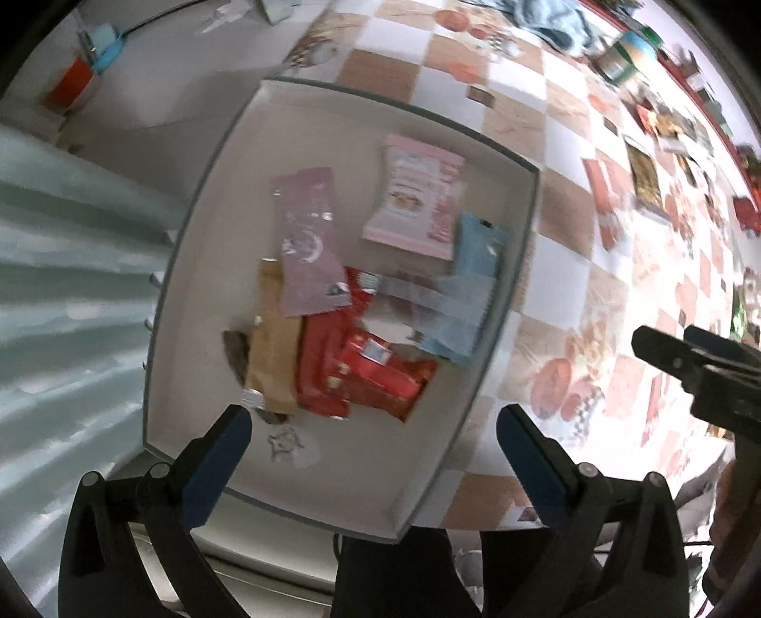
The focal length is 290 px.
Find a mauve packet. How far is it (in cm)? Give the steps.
Location: (309, 247)
Edge pixels: (278, 246), (336, 237)
Size in pixels = √((336 - 278)² + (246 - 237)²) = 59 px
Physical size ≈ 3.7 cm
Distance from the camera = focal length × physical size / size in pixels = 290 × 3.7 / 59 = 18.2 cm
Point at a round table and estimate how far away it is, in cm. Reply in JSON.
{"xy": [561, 142], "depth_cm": 19.4}
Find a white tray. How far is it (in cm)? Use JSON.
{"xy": [209, 228], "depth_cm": 17.9}
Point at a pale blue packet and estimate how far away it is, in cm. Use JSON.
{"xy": [470, 284], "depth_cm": 16.9}
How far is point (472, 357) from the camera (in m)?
0.188
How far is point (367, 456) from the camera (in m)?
0.201
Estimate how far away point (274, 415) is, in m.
0.181
